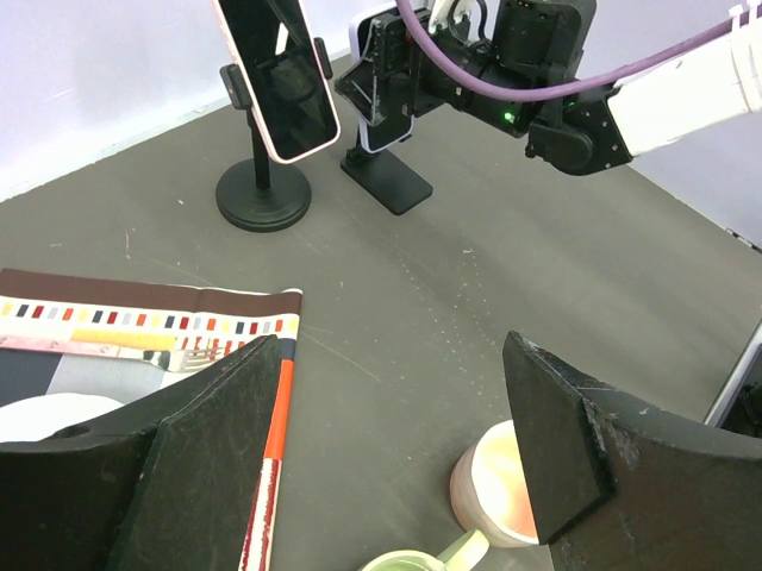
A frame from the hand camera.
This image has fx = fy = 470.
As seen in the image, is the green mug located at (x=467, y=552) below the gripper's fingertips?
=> Yes.
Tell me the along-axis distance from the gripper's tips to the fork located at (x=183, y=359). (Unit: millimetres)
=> 149 millimetres.
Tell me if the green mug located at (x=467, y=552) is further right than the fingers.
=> Yes.
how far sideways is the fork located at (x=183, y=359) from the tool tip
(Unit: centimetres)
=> Left by 19.8 centimetres.
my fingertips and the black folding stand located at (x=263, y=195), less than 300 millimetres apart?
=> No.
